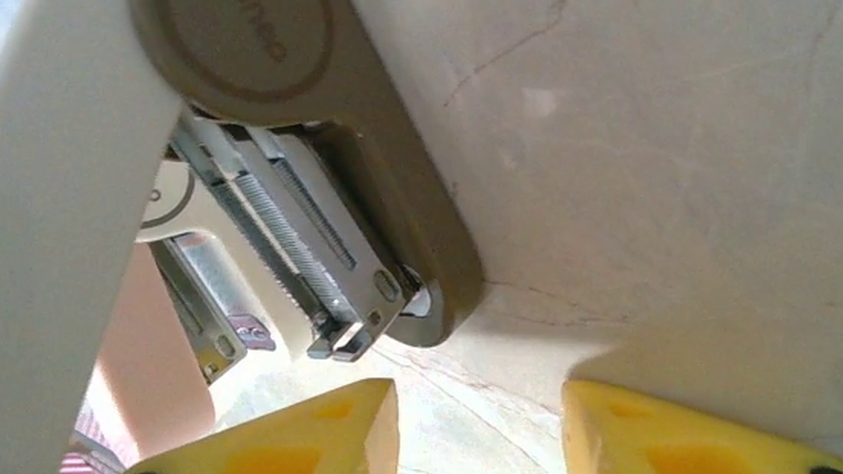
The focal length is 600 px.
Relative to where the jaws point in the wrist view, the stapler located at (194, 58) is 5.6 cm up.
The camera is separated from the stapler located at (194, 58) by 6.4 cm.
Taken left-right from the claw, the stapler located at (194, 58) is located 3.1 cm to the left.
